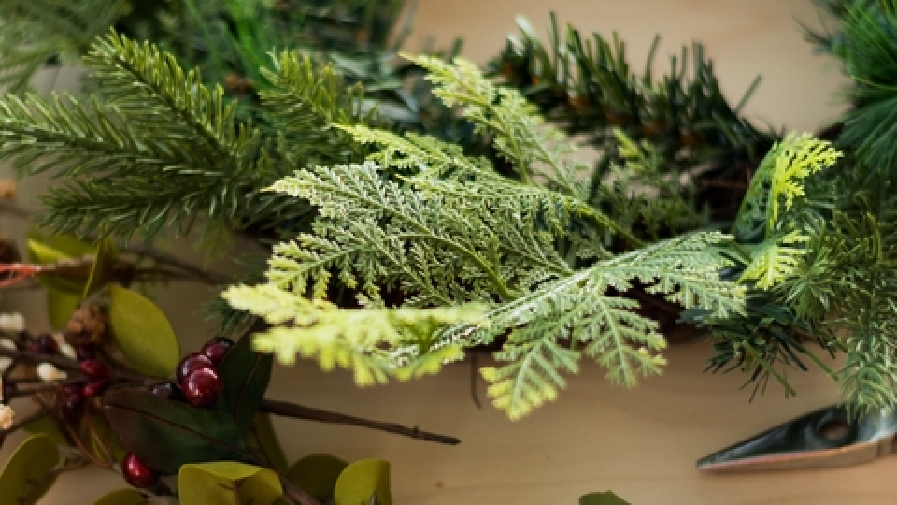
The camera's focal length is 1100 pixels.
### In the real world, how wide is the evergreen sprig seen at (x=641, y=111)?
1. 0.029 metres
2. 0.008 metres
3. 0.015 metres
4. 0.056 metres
4.

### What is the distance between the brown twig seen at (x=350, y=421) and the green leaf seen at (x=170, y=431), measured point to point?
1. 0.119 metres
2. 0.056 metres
2.

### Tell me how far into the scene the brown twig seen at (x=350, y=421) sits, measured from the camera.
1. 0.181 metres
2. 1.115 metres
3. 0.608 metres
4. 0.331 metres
4.

